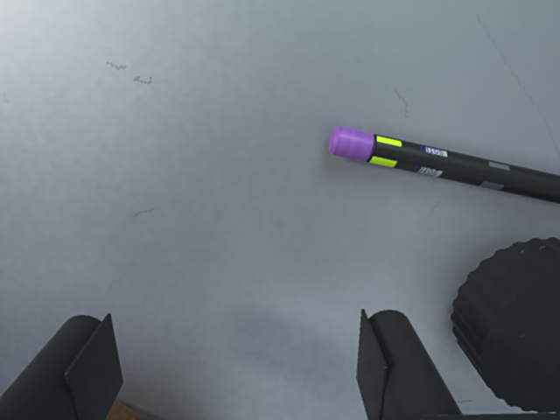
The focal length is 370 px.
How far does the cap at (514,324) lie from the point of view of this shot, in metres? 0.105 m.
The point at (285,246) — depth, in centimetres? That's 11.7 cm.
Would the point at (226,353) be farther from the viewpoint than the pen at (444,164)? yep
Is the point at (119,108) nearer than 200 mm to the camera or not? yep
